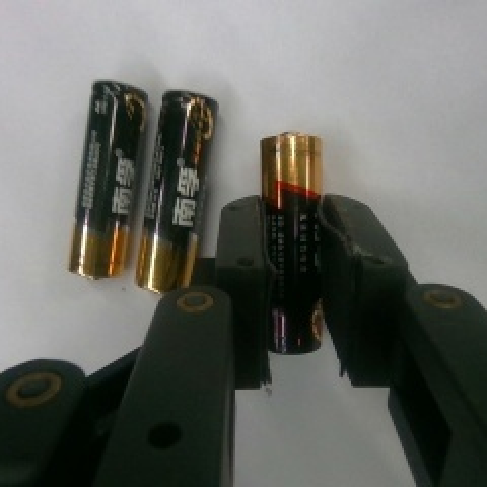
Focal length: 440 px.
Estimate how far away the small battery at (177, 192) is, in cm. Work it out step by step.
Physical span ~ 1.4 cm
Edges: (148, 188), (204, 196)
Span in pixels = sqrt((204 - 148)**2 + (196 - 188)**2) = 57 px
Depth = focal length * physical span / span in pixels = 440 * 1.4 / 57 = 10.8 cm
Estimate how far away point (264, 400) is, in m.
0.118
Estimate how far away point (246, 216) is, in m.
0.092
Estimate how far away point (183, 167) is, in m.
0.106
